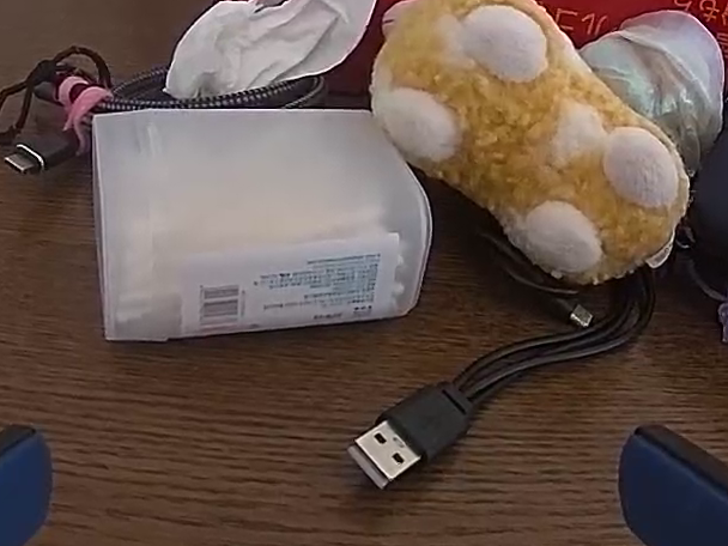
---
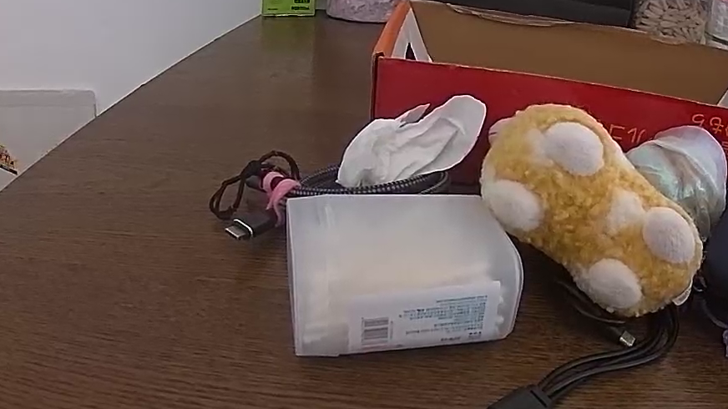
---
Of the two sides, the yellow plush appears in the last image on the right.
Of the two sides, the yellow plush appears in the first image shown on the right.
